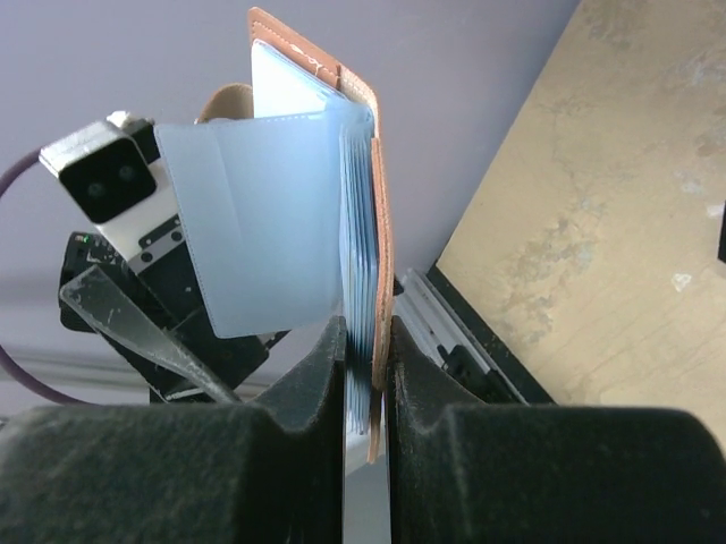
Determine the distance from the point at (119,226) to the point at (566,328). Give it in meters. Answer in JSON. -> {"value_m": 0.453}
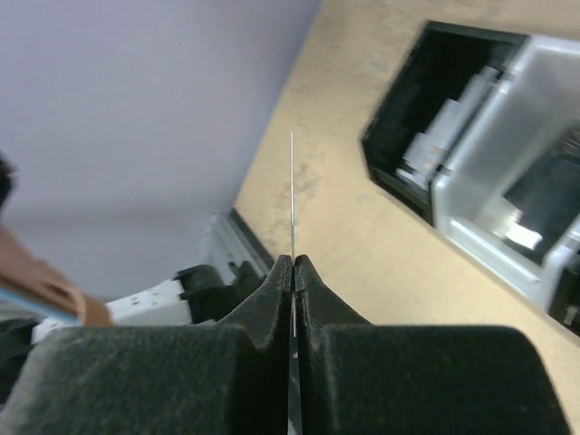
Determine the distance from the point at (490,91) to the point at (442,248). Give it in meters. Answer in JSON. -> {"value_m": 0.168}
